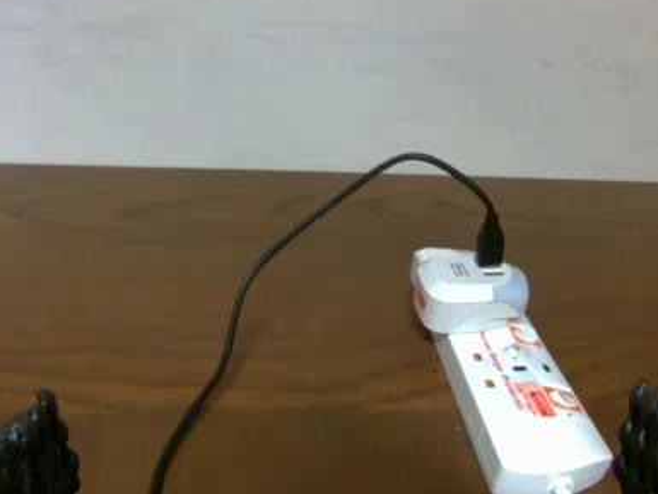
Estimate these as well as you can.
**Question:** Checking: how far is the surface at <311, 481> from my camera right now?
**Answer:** 28.4 cm.

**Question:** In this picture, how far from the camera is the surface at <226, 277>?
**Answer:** 43.9 cm.

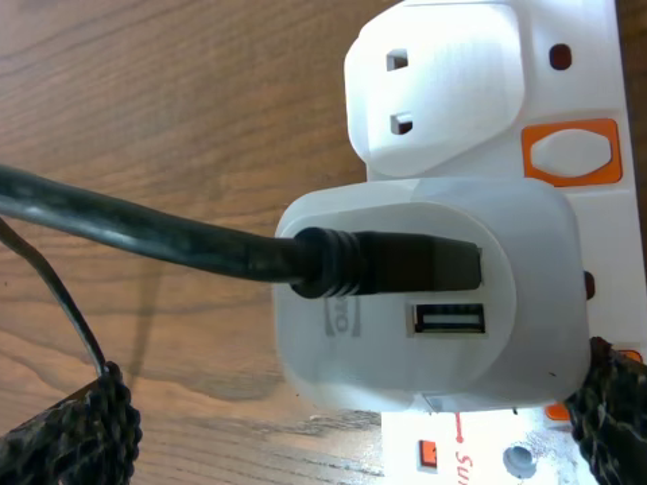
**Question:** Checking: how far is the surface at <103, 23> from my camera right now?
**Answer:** 23.9 cm.

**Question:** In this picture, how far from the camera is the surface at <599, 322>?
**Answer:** 9.9 cm.

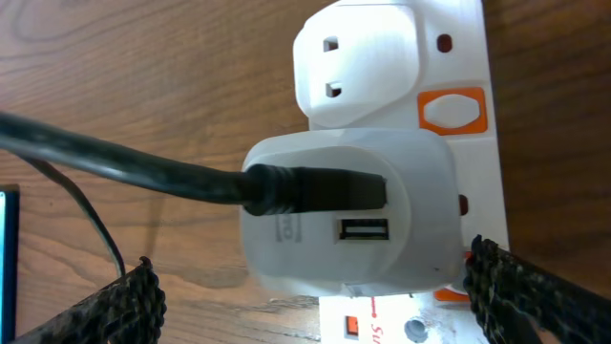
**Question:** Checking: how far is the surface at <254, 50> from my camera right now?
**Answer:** 17.4 cm.

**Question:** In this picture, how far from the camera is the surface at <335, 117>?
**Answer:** 11.5 cm.

